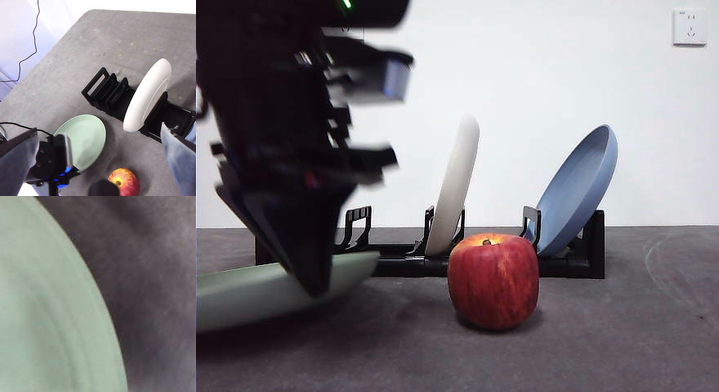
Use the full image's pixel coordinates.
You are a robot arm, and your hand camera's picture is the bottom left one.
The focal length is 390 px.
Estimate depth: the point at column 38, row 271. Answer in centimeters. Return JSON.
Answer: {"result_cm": 14.7}
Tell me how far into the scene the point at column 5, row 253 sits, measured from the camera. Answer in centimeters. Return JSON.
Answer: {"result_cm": 15.1}
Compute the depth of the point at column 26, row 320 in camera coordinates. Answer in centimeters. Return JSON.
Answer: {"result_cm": 15.7}
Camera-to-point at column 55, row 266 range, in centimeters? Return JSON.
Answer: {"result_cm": 14.2}
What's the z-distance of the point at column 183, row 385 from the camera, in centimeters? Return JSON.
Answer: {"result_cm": 16.0}
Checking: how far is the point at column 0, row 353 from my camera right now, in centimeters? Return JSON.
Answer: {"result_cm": 16.3}
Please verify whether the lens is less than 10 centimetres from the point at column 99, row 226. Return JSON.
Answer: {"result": false}
